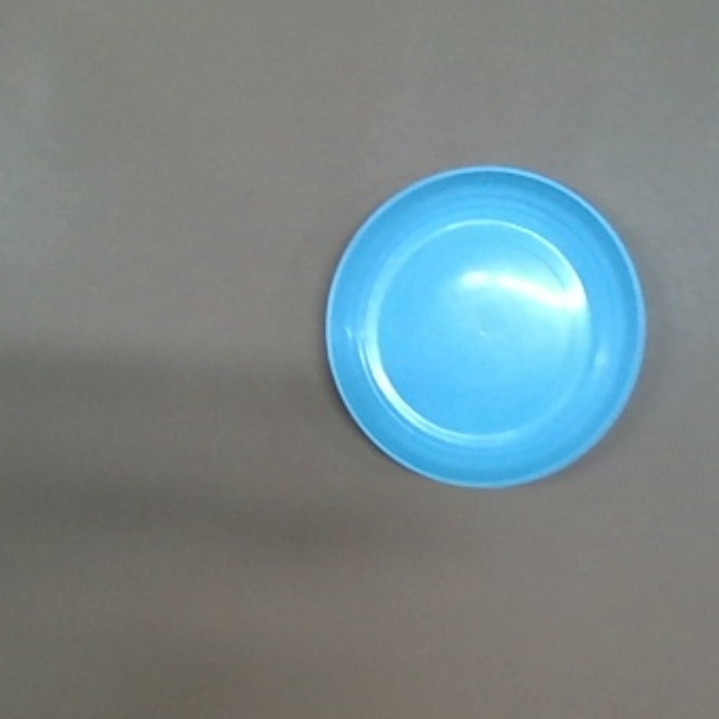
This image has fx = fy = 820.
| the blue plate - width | 0.20 m |
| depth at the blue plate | 0.52 m |
